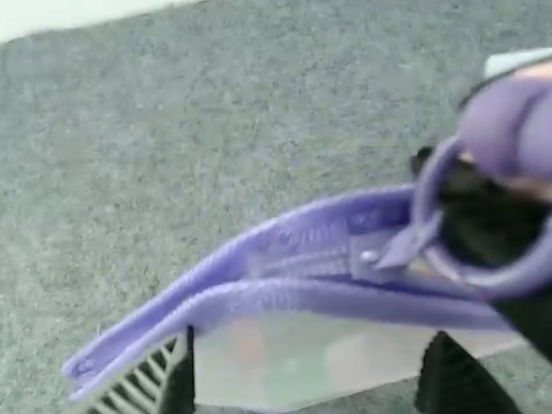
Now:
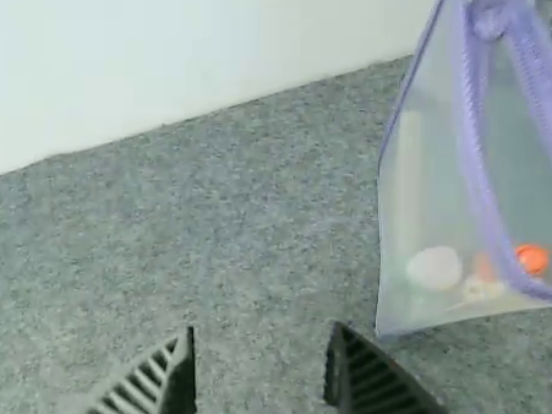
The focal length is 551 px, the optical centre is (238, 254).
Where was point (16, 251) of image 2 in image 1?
out of view
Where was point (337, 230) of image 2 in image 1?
[366, 154]
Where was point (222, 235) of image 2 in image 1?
[232, 148]
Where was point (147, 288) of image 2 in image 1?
[143, 203]
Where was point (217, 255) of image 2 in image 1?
[225, 171]
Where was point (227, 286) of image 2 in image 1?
[234, 208]
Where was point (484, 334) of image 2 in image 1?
hidden
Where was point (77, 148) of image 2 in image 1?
[68, 25]
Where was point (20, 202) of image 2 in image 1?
out of view
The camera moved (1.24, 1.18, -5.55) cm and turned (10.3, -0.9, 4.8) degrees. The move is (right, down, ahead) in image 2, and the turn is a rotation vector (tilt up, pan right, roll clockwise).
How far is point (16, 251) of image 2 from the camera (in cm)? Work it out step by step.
Match in image 1: out of view, so can't triangulate
Depth by eye ≈ 47.1 cm
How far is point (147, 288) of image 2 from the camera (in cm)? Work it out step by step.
Match in image 1: (143, 203)
Lens distortion: small
With the camera's turn undone = (143, 203) rotated by (-10.3, 0.9, -4.8) degrees = (152, 310)
Disparity in y = 310 − 288 = 22 px
Pixels from centre = 310 − 254 = 56 px
Depth = (focal length × move down − pixels from centre × move ahead) ÷ disparity = (551 × 1.18 − 56 × (-5.55)) ÷ 22 = (650.18 − (-310.8)) ÷ 22 = 960.98 ÷ 22 = 43.7 cm
